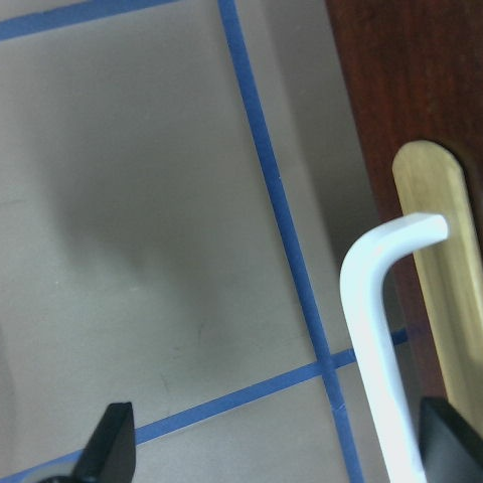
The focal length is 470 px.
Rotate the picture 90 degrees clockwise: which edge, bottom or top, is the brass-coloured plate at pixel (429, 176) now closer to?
bottom
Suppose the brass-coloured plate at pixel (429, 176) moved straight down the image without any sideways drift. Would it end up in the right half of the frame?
yes
